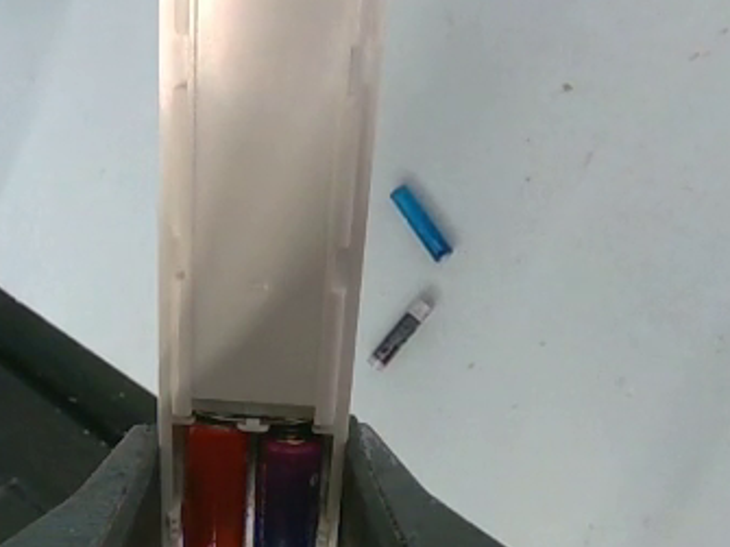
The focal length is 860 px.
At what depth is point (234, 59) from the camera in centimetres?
11.6

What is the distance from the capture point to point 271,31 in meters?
0.115

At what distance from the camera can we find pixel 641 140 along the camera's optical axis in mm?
426

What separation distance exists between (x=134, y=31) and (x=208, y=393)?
43.2 centimetres

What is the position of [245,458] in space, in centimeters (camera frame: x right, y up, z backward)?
(-1.9, -2.9, -13.1)

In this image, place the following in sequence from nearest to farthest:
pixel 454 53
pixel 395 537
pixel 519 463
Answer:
pixel 395 537
pixel 519 463
pixel 454 53

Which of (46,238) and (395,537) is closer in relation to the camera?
(395,537)

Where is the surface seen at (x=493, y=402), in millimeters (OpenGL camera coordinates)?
(63, -64, -432)

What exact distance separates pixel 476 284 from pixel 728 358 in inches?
4.69

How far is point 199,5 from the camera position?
0.114 metres

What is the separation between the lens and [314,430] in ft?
0.428

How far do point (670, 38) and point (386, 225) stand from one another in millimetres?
159

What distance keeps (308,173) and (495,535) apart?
345 millimetres

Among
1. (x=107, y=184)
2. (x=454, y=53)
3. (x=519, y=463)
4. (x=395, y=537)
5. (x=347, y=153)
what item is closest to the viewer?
(x=395, y=537)

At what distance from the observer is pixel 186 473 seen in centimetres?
13.0

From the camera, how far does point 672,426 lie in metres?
0.408

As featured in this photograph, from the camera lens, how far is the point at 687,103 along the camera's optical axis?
1.385ft

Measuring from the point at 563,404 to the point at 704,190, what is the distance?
4.62 inches

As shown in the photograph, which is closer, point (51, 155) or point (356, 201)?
point (356, 201)

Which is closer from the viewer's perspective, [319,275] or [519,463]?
[319,275]

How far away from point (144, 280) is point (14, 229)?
103mm

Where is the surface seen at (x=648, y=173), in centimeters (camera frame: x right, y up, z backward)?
(13.2, 4.6, -42.4)

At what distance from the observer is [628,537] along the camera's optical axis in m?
0.408
